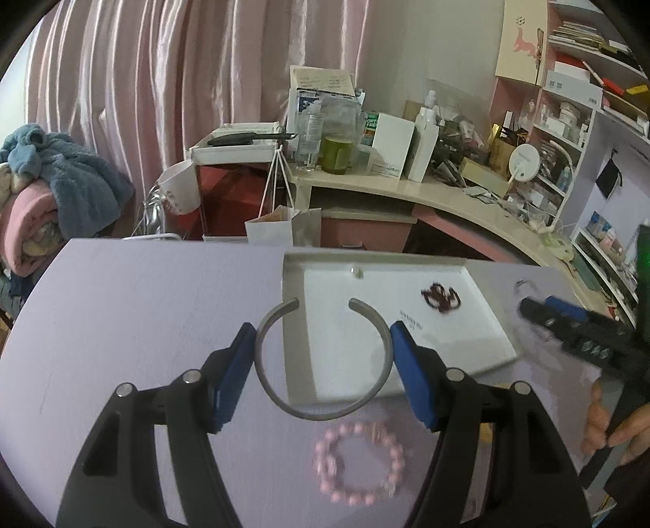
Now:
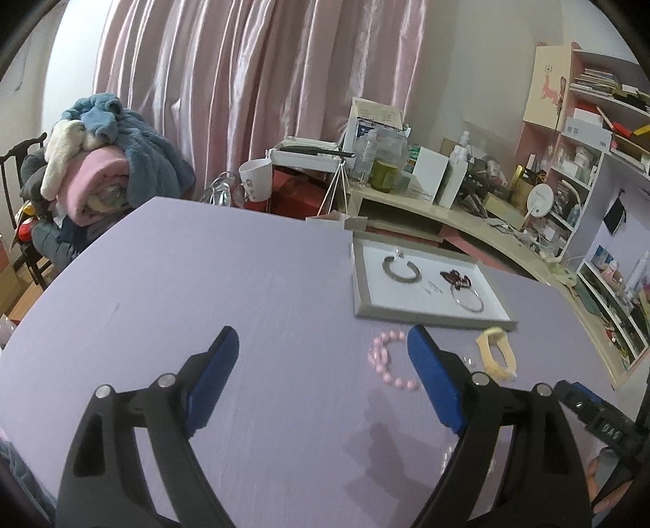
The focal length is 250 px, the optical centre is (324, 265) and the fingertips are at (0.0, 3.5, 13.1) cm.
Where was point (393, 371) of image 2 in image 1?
[347, 480]
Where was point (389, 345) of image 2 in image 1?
[339, 445]
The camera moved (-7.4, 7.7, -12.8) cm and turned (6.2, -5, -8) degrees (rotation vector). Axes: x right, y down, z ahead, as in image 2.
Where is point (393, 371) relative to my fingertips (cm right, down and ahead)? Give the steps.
In image 1: (347, 480)
Lens distortion: too large to triangulate
Estimated depth ≈ 25.7 cm
Right of the camera ≈ 7.9 cm
Down from the camera ≈ 12.0 cm
From the fingertips = (right, down, depth) - fingertips = (7.9, 12.0, 25.7) - (0.0, 3.5, 13.1) = (7.9, 8.5, 12.6) cm
Between the fingers? no
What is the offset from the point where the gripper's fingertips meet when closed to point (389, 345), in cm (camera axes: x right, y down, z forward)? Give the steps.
In image 1: (339, 445)
Lens distortion: too large to triangulate
Estimated depth ≈ 28.8 cm
Right of the camera ≈ 8.0 cm
Down from the camera ≈ 9.8 cm
From the fingertips = (right, down, depth) - fingertips = (8.0, 9.8, 28.8) - (0.0, 3.5, 13.1) = (8.0, 6.3, 15.7) cm
Between the fingers? no
